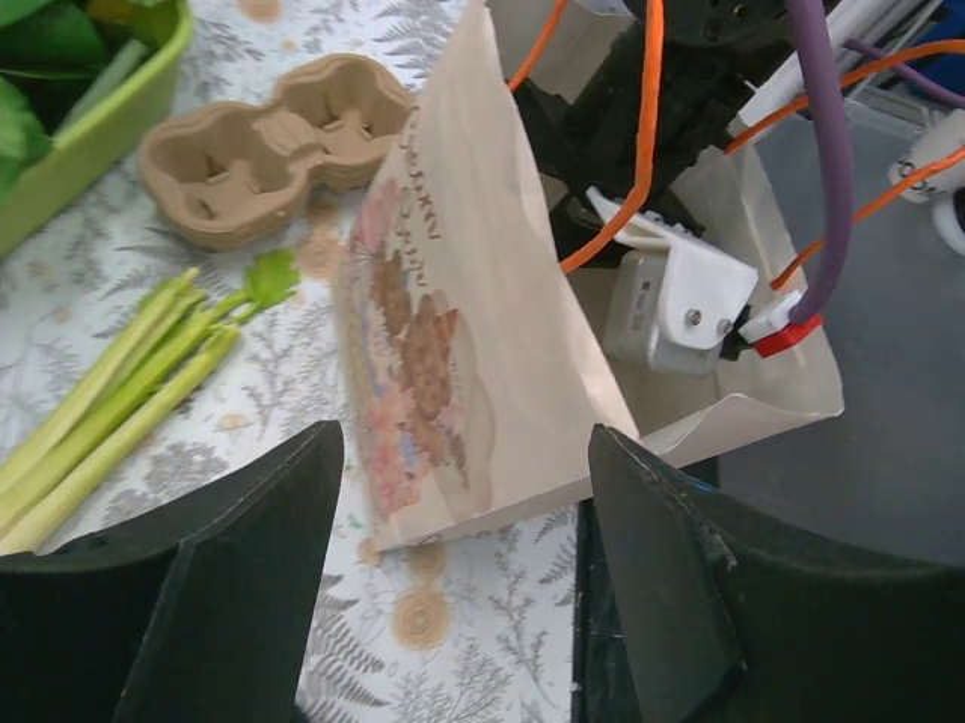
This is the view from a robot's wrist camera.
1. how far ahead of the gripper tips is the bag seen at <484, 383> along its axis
Roughly 6.7 cm.
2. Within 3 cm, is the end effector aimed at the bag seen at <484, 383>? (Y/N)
N.
